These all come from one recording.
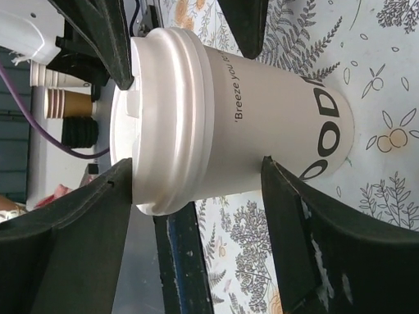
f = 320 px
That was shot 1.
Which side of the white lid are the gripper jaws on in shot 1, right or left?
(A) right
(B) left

A

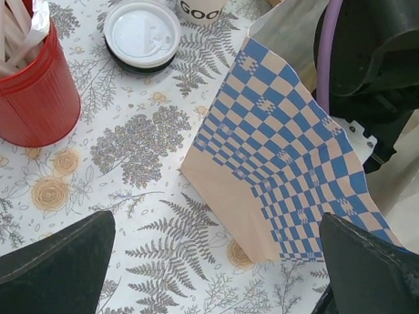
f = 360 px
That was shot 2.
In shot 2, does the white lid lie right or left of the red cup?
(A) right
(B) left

A

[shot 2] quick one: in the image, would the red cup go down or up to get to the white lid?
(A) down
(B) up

B

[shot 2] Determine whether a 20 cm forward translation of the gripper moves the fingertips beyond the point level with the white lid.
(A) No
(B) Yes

A

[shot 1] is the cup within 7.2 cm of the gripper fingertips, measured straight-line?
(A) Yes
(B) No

A

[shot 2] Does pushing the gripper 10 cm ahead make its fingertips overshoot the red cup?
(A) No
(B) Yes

A

